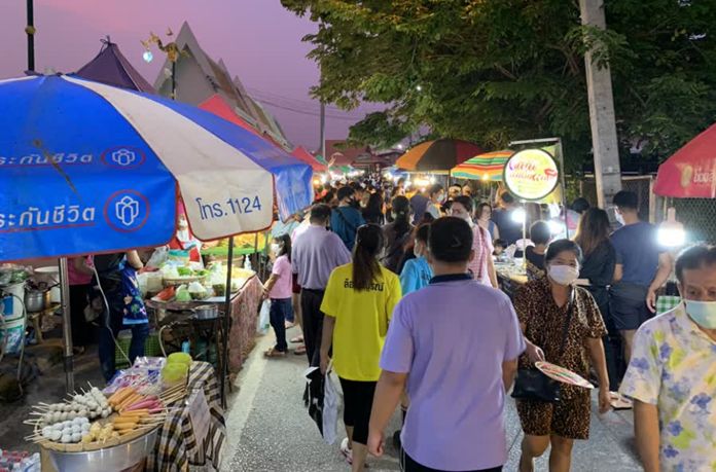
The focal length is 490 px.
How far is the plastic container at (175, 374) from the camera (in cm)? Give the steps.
Edge pixels: (161, 376), (188, 376)
Physical size ≈ 17.0 cm
Size in pixels = 188 − 161 = 27 px
Depth = focal length × physical size / size in pixels = 490 × 17.0 / 27 = 308.5 cm
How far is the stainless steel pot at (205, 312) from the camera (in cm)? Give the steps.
Edge pixels: (193, 313), (218, 311)
Physical size ≈ 28.5 cm
Size in pixels = √((218 − 193)² + (313 − 311)²) = 25 px
Depth = focal length × physical size / size in pixels = 490 × 28.5 / 25 = 558.6 cm
